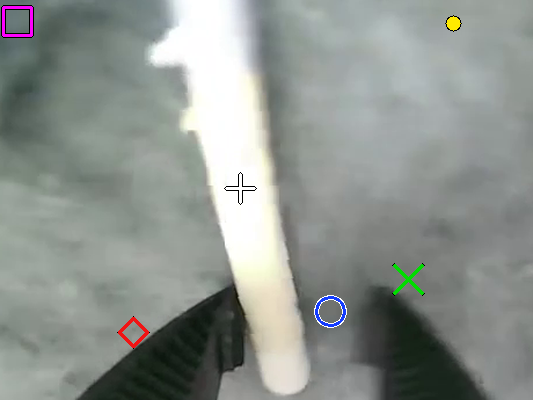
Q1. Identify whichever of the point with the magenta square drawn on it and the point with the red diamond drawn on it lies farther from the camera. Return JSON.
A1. {"estimate": "point with the red diamond drawn on it"}

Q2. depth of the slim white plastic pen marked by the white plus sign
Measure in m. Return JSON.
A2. {"estimate_m": 0.103}

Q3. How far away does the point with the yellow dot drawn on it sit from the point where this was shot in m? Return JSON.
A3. {"estimate_m": 0.098}

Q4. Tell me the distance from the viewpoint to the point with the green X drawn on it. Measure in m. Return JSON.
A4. {"estimate_m": 0.115}

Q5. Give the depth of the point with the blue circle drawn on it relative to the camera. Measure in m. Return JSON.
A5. {"estimate_m": 0.117}

